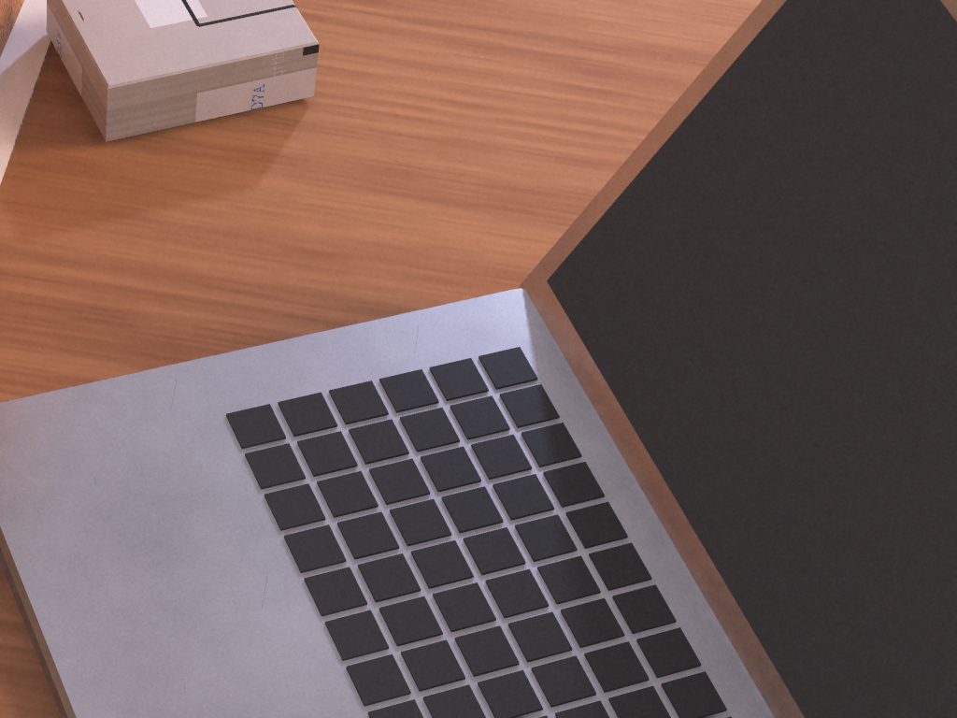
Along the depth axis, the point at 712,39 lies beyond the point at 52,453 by 210 millimeters.
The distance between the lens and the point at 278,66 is 1127 millimeters.
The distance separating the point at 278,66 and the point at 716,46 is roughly 189 millimeters.
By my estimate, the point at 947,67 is 953 millimeters from the camera.
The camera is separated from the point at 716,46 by 1201 millimeters.
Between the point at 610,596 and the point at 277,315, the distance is 174 millimeters.
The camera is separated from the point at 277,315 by 1067 millimeters.
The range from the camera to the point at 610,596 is 979 millimeters.
